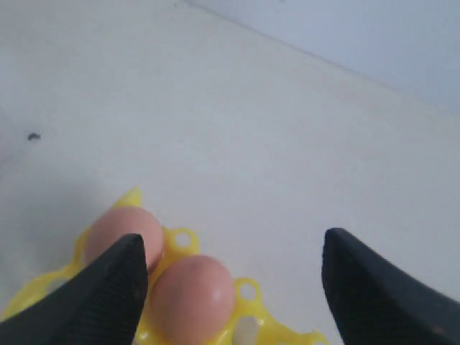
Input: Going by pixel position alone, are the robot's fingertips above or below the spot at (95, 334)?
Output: above
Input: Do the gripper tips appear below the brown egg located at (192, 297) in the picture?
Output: no
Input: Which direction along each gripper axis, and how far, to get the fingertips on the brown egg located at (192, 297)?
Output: left: 1.9cm / down: 4.9cm / forward: 3.7cm
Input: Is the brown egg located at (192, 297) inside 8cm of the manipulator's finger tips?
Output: yes
